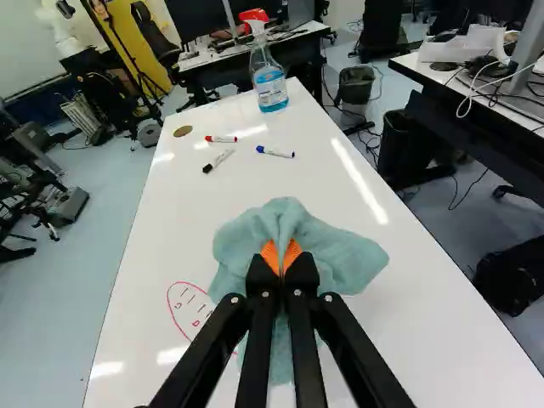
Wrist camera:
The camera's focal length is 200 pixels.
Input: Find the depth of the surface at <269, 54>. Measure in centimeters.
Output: It's 63 centimetres away.
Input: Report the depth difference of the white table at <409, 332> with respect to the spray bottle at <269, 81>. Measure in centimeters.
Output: I'd say -39 centimetres.
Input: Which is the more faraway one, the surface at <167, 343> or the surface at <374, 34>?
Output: Looks like the surface at <374, 34>.
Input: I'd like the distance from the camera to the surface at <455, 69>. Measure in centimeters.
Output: I'd estimate 68 centimetres.
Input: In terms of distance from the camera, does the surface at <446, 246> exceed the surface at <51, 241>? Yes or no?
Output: no
